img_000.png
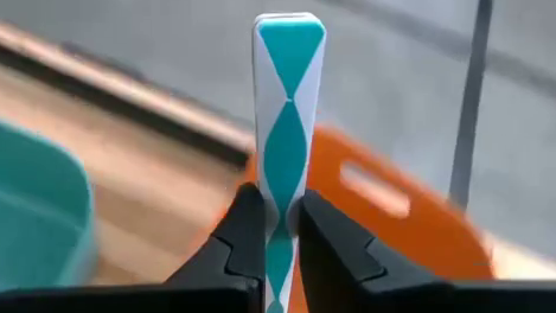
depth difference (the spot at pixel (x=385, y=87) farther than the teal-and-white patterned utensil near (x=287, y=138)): 141.4 cm.
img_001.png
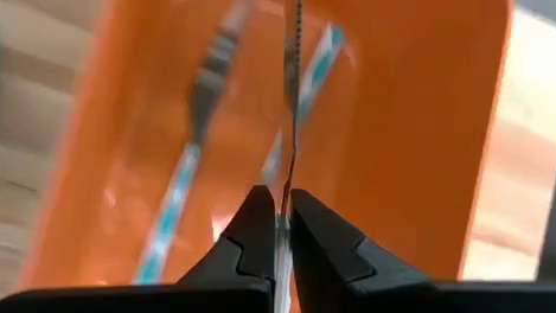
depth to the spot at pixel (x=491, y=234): 31.7 cm.
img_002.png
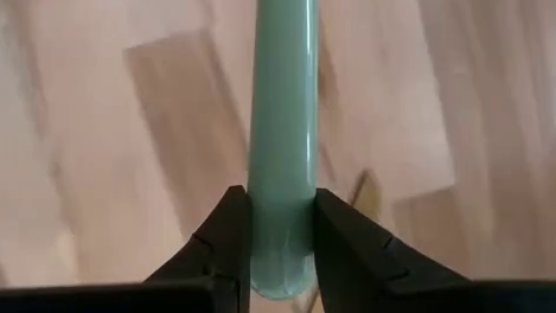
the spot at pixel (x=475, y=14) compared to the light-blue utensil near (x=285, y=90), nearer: The light-blue utensil near (x=285, y=90).
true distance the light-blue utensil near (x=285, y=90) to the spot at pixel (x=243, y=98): 8.6 cm.
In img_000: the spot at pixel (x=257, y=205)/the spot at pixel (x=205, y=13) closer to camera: The spot at pixel (x=257, y=205).
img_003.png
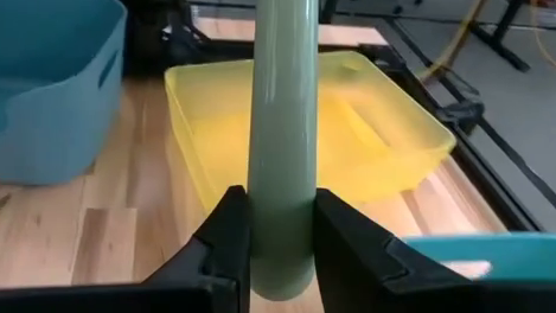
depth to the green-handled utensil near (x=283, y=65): 8.4 cm.
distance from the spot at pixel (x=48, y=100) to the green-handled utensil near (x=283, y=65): 24.8 cm.
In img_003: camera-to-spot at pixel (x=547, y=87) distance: 264.3 cm.
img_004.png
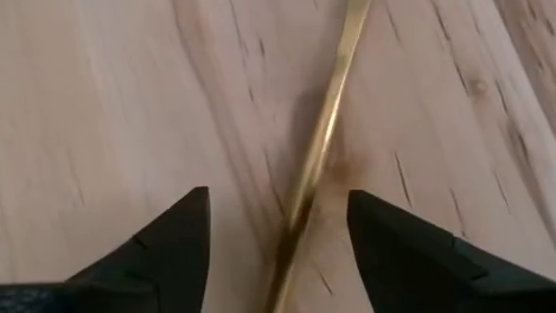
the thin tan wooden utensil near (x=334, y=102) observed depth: 12.3 cm.
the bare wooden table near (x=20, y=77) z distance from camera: 13.0 cm.
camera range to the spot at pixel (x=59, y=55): 13.0 cm.
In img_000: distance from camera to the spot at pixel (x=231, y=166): 38.3 cm.
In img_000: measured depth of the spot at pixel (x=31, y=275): 30.2 cm.
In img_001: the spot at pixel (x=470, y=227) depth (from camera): 17.0 cm.
